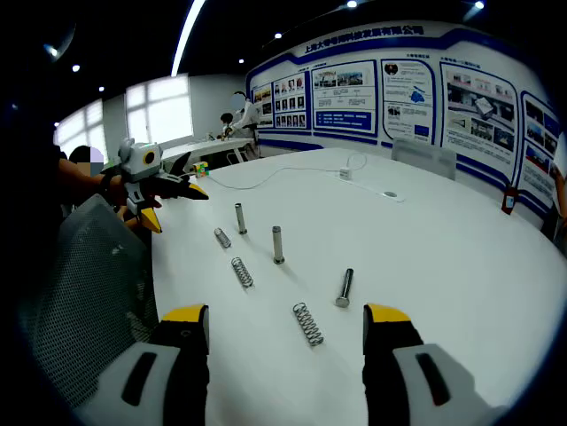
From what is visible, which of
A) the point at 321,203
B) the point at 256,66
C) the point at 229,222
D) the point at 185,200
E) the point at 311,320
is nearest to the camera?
the point at 311,320

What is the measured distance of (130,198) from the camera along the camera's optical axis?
0.22 m

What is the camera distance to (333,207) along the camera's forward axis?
1.382 ft

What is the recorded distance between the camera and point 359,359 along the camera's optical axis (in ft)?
0.44

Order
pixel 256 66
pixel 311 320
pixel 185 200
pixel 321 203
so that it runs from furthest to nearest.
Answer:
pixel 256 66 → pixel 185 200 → pixel 321 203 → pixel 311 320

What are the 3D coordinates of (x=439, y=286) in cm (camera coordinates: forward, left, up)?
(19.3, -22.6, -9.9)

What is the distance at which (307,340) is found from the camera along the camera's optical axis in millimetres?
163

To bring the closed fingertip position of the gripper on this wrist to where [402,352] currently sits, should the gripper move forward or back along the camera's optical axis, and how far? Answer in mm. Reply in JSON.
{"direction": "back", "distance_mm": 78}

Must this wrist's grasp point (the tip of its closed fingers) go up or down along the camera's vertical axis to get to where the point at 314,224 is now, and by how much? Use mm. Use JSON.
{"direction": "up", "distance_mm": 50}

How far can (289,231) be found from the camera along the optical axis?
34.4cm

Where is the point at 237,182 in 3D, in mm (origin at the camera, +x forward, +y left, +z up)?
(615, 167, 124)

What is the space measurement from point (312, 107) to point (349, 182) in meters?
2.68

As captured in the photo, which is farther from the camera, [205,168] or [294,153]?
[294,153]

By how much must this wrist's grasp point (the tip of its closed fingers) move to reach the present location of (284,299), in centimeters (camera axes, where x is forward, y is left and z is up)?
(8.7, 0.6, -3.6)

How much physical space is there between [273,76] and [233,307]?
13.650ft

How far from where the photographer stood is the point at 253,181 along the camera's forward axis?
615 mm

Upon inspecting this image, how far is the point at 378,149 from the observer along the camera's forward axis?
206.9 centimetres

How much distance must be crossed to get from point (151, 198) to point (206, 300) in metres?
0.23

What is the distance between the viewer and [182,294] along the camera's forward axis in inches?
8.44

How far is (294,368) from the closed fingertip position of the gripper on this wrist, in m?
0.08

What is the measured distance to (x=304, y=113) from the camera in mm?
2839

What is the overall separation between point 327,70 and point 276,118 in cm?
163.4

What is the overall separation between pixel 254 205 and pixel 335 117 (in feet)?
8.34

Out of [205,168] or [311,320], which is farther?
[205,168]

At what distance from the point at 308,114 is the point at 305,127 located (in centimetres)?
25.1

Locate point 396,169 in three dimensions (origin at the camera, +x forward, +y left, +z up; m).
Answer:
(0.747, -0.514, 0.229)

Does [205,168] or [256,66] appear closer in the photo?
[205,168]
